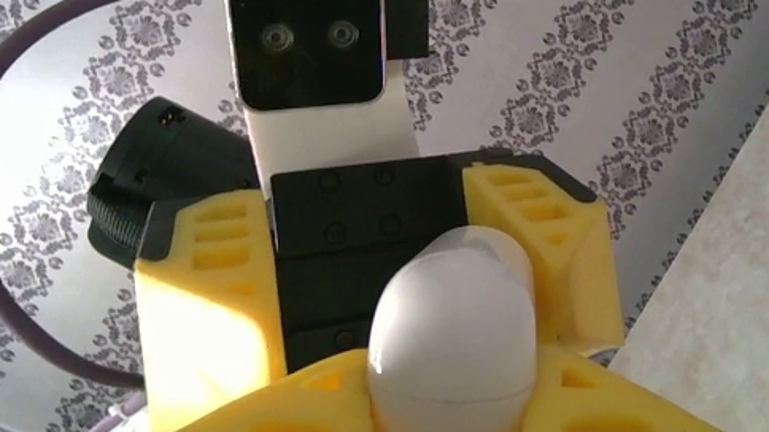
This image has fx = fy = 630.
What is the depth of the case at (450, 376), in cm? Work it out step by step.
Real span ≈ 2.1 cm
Endpoints: (367, 376), (534, 376)
Span in the image = 534 - 367 = 167 px
Distance = focal length · real span / span in the image = 630 · 2.1 / 167 = 7.9 cm
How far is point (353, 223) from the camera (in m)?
0.18
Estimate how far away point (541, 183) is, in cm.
16.0
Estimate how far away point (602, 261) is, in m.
0.13
